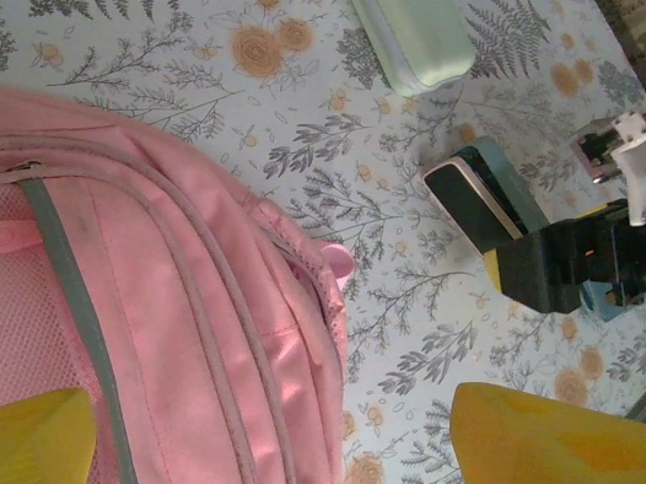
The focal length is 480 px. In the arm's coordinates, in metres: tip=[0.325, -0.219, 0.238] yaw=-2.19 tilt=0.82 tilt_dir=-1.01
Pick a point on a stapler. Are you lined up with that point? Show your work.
Stapler: pixel (475, 189)
Where the gripper would land if it went straight down: (161, 392)
Gap right in the picture ~ 0.246 m
Gap up in the picture ~ 0.142 m
Picture right, in the arm's axes = (cos(yaw), sin(yaw)) = (cos(-2.19), sin(-2.19)) = (-0.580, -0.814)
Picture up, in the arm's axes = (-sin(yaw), cos(yaw)) = (0.814, -0.580)
Move = gap right * picture right + gap up * picture up = 0.246 * (-0.580, -0.814) + 0.142 * (0.814, -0.580) = (-0.027, -0.283) m
New position = tip + move = (0.325, -0.219) + (-0.027, -0.283) = (0.298, -0.502) m
Length of the move = sqrt((-0.027)**2 + (-0.283)**2) = 0.284 m
Lined up (within 0.02 m)? 0.284 >= 0.02, so no
